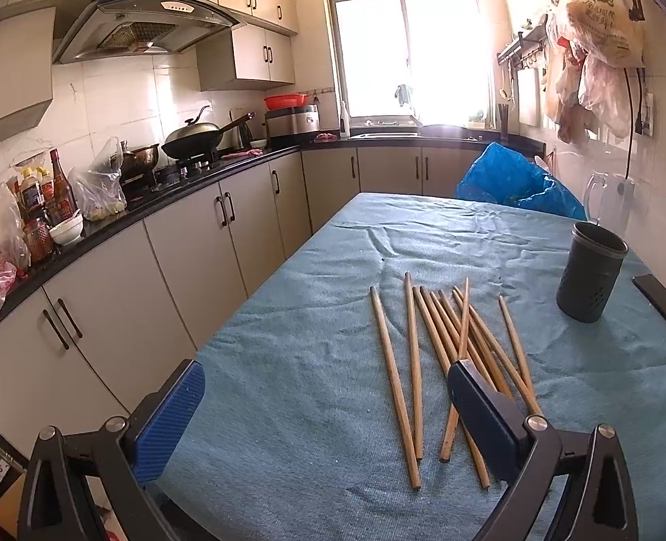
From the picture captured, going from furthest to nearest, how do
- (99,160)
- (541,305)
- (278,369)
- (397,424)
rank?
1. (99,160)
2. (541,305)
3. (278,369)
4. (397,424)

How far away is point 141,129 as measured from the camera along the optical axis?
1.107 m

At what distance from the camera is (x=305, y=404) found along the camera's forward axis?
210 mm

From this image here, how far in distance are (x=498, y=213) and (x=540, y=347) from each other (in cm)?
41.1

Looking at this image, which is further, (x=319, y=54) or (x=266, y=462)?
(x=319, y=54)

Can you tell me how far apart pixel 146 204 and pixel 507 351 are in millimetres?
973

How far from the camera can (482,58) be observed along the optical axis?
1.417 metres

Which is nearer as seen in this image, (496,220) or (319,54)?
(496,220)

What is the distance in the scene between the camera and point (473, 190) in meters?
0.786

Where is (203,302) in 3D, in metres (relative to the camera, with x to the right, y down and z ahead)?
(-0.515, 0.124, 1.053)

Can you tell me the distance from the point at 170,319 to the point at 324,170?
122.8 cm

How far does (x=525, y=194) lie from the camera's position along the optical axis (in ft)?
2.578

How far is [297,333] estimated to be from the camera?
0.285 metres

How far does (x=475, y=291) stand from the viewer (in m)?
0.326

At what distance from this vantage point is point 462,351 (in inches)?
9.21

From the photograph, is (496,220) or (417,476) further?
(496,220)

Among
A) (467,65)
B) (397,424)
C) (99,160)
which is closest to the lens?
(397,424)

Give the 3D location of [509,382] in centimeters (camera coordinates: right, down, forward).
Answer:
(15.6, 9.7, 20.2)

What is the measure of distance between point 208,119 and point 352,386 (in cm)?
190.3

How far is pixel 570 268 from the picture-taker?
0.256 m

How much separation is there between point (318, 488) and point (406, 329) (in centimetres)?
17.8

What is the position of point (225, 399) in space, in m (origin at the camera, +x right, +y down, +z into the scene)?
(-0.092, 0.110, 0.217)

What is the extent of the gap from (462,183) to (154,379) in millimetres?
1207
